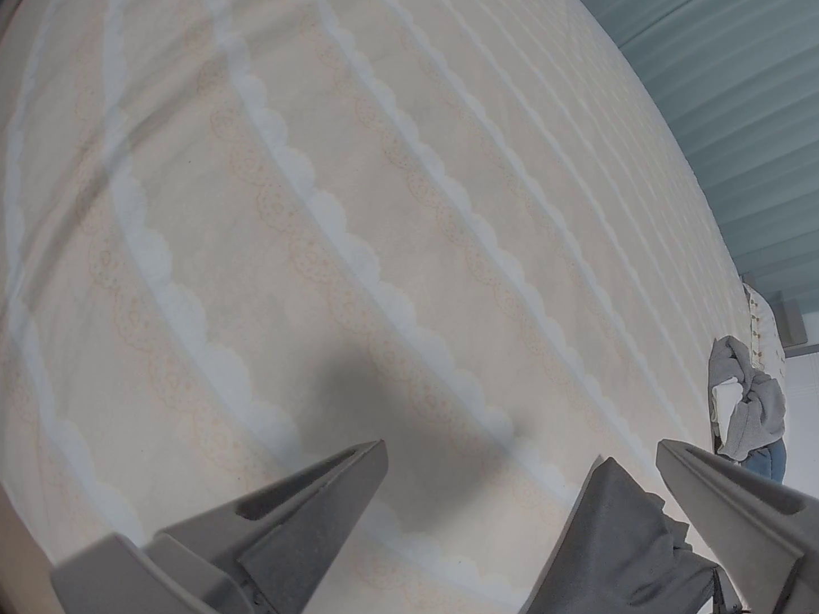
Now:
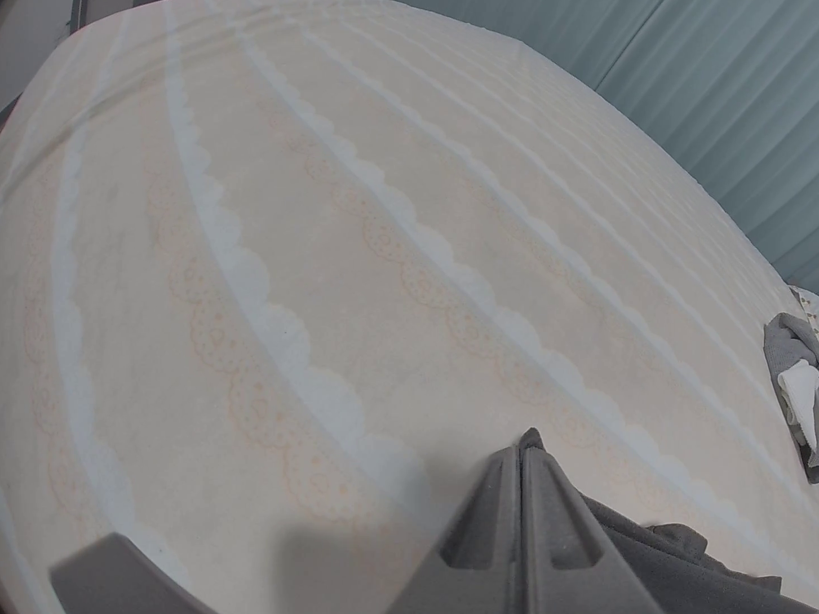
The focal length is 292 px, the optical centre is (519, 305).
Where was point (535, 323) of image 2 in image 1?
[599, 379]
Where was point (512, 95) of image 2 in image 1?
[575, 100]
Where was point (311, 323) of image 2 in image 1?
[512, 409]
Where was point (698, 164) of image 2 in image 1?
[698, 149]
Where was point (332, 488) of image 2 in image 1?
[532, 489]
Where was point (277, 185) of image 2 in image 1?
[456, 291]
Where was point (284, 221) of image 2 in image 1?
[475, 331]
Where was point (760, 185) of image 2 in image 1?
[748, 186]
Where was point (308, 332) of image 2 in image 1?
[512, 415]
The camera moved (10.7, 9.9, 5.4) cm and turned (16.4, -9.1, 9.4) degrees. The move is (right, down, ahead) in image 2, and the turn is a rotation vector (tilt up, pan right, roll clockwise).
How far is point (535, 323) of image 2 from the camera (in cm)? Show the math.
In image 1: (599, 379)
Lens distortion: small
Corrected for the turn = (599, 379) rotated by (-16.4, 9.1, -9.4) degrees = (687, 464)
Disparity in x = 687 - 535 = 152 px
Pixels from centre = 687 - 519 = 168 px
Depth = (focal length * move right - pixels from centre * move ahead) / disparity = (292 * 10.7 - 168 * 5.4) / 152 = (3124.4 - 907.2) / 152 = 2217.2 / 152 = 14.6 cm
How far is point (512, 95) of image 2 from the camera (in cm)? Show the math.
In image 1: (575, 100)
Lens distortion: too large to triangulate
Depth: about 34.3 cm
